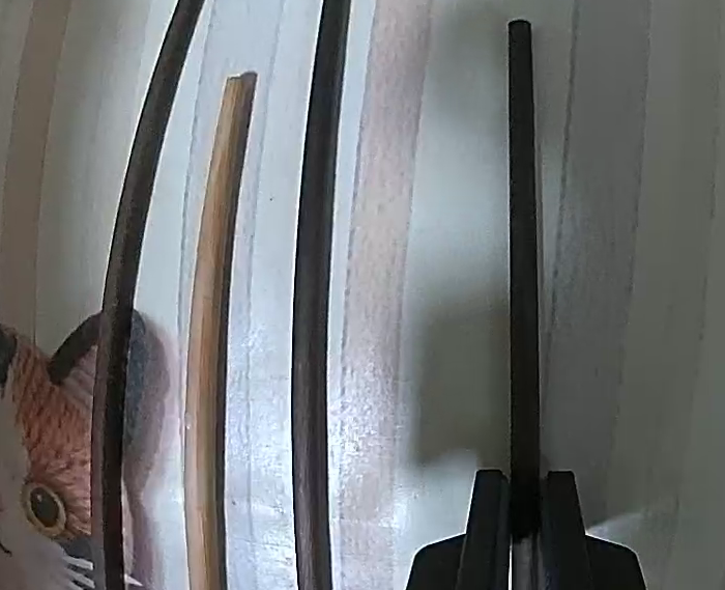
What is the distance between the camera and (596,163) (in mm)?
119

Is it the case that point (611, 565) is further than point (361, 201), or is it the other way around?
point (361, 201)

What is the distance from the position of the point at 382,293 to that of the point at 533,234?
1.29 inches

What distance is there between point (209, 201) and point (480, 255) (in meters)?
0.060

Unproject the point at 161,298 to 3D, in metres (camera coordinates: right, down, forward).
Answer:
(-0.047, 0.000, 0.142)

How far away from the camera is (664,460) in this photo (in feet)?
0.394

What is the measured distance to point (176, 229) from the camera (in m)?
0.140

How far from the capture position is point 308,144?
13.0cm

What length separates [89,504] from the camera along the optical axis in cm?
15.0

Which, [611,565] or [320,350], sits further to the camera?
[320,350]

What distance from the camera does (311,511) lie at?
0.136 metres

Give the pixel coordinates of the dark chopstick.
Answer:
(522, 245)

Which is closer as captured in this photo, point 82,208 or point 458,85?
point 458,85

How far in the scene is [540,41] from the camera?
120 mm

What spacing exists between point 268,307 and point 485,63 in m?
0.067

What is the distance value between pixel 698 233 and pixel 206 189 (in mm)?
105

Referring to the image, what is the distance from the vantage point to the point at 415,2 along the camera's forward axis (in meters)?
0.125

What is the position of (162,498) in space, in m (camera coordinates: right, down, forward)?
(-0.051, 0.047, 0.145)
